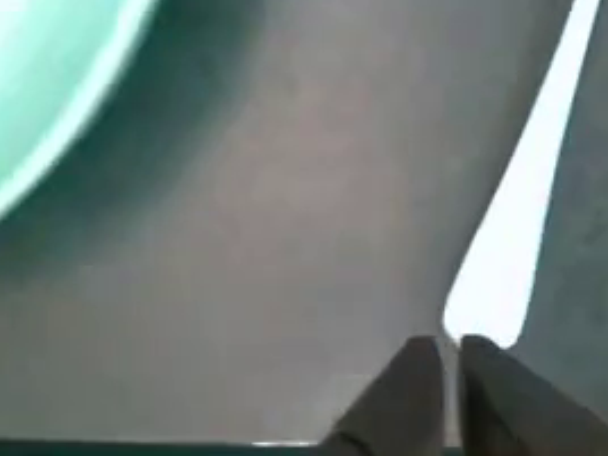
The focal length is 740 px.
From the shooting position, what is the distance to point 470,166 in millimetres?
196

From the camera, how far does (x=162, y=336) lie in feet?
0.687

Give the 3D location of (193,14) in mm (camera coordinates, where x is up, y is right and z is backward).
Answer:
(61, -31, -214)

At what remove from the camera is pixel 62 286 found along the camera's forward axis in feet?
0.707

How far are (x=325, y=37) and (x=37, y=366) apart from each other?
12.3 cm

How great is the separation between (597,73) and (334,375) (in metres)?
0.107

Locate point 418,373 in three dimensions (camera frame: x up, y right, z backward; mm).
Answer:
(-18, 14, -89)

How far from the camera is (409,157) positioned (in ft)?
0.658

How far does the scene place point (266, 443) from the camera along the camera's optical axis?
0.202m

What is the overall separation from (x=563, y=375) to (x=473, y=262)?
0.038m

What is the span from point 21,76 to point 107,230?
0.157 feet

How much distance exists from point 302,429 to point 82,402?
6.3 cm

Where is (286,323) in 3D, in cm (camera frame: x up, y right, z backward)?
(-2.6, -0.4, -20.4)

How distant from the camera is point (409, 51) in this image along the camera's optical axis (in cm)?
20.2

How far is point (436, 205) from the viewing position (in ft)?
0.649

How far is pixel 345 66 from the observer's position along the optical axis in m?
0.206

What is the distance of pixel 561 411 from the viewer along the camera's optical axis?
0.076 m

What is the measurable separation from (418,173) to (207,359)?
0.078m
